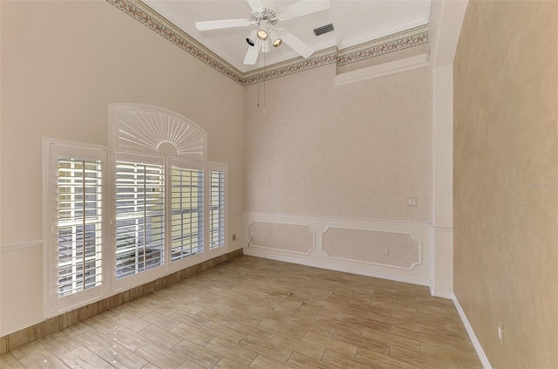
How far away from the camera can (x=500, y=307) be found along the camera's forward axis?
1.51m

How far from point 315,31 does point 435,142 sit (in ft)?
8.00

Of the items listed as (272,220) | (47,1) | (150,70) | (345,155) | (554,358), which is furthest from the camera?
(272,220)

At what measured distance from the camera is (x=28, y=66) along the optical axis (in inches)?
80.8

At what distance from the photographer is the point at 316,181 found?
4.05m

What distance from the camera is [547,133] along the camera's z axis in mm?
1059

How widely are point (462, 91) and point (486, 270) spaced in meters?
1.83

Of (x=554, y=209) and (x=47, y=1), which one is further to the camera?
(x=47, y=1)

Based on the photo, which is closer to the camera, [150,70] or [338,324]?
[338,324]

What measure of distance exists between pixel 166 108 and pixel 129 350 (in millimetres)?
2814

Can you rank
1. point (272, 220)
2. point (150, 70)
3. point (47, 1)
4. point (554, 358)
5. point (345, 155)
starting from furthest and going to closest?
point (272, 220) → point (345, 155) → point (150, 70) → point (47, 1) → point (554, 358)

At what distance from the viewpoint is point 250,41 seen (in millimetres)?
2670

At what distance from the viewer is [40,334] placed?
6.92 ft

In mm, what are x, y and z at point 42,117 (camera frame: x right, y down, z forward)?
(-2208, -626, 2129)

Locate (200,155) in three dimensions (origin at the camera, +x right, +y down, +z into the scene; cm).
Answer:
(-129, -47, 377)

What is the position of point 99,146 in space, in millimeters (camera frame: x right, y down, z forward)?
(-1964, -411, 2502)

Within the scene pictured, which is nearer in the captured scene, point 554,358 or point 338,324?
point 554,358

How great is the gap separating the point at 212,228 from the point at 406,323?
306cm

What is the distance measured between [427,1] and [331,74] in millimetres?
1480

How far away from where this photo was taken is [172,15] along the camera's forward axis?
3.25m

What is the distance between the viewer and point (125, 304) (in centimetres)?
271

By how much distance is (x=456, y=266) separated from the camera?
2689mm

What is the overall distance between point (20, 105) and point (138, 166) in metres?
1.10
